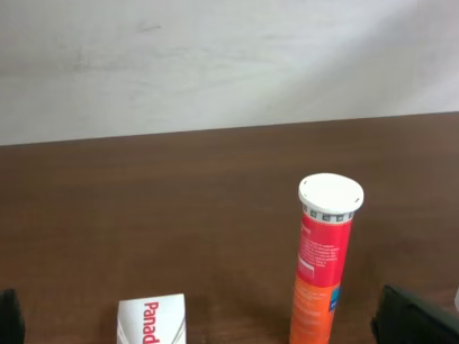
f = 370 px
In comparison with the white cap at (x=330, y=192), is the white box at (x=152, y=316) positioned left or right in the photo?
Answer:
Left
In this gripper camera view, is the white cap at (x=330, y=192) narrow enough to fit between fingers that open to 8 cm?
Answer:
Yes
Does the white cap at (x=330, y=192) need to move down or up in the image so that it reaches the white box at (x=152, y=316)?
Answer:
Down
